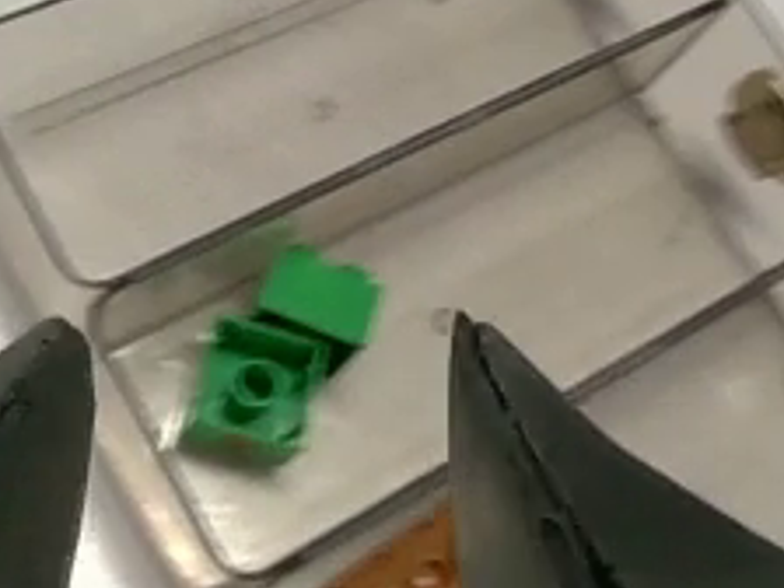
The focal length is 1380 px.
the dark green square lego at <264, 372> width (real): 30 millimetres
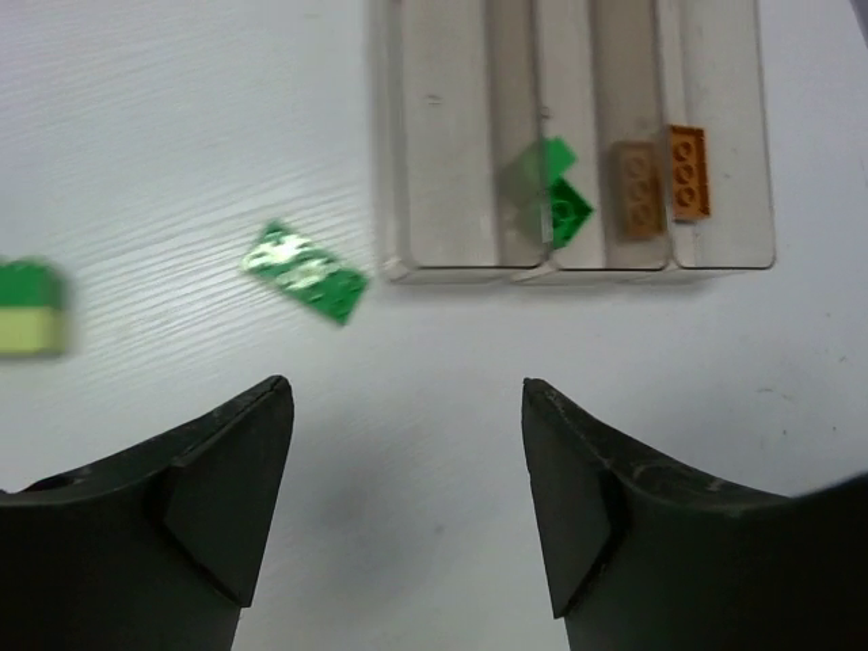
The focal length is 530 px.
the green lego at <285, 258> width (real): 29 millimetres
